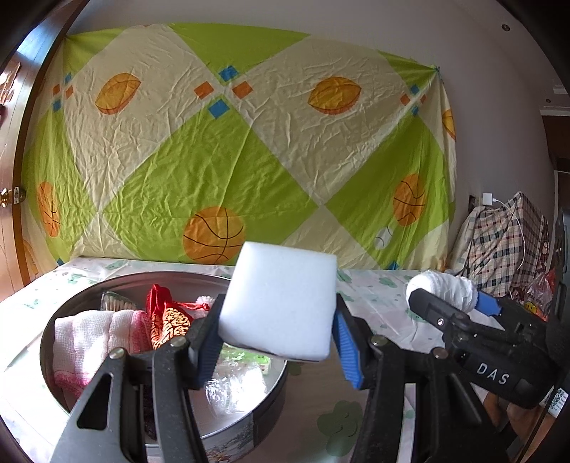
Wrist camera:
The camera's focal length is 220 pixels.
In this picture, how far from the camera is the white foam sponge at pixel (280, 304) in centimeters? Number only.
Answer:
9.9
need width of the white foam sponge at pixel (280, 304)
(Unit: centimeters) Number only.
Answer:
5.2
